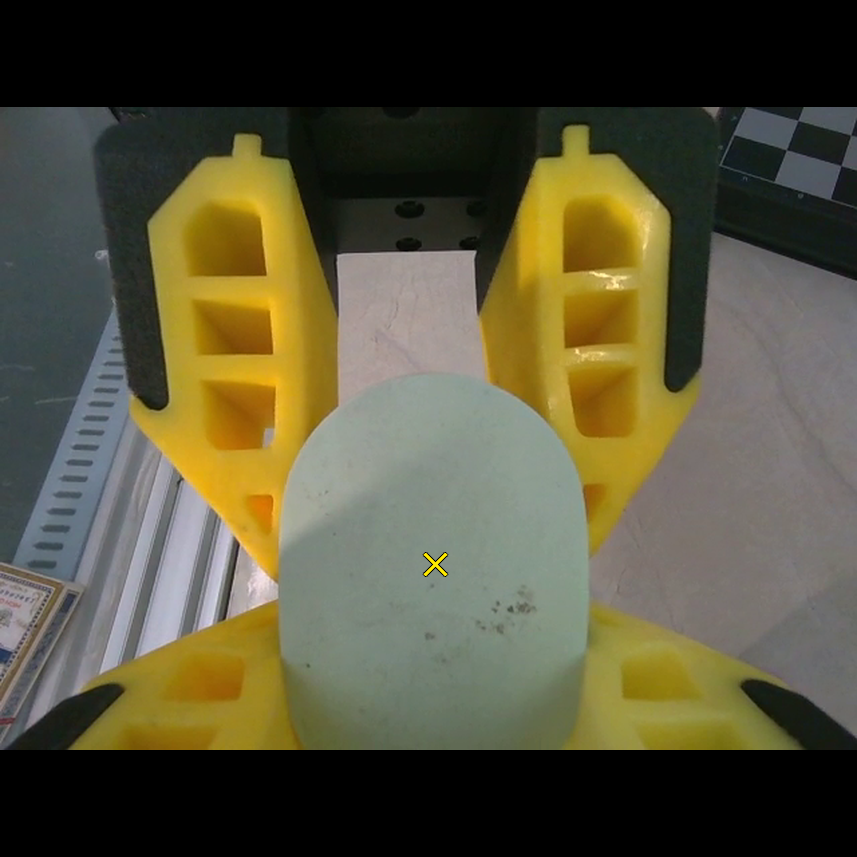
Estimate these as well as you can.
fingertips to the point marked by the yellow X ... 34 mm
